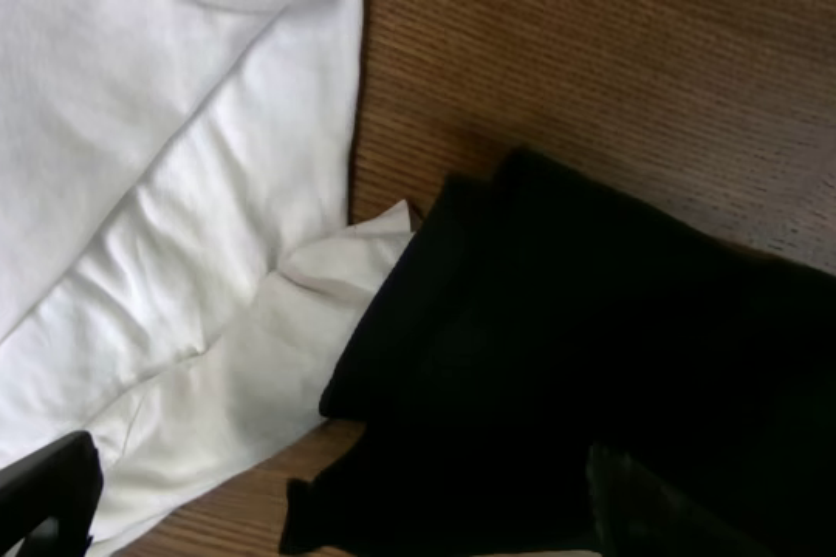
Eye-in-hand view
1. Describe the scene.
A wrinkled white cloth and a black cloth lie on a brown wood-grain surface. The white cloth is on the left and the black one is on the right, with their edges meeting near the middle. Dark gripper parts are visible near the bottom of the view.
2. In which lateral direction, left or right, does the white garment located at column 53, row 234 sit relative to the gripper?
left
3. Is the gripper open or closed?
The gripper looks open, with its fingers spread wide apart.
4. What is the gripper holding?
The gripper doesn't appear to be holding anything.
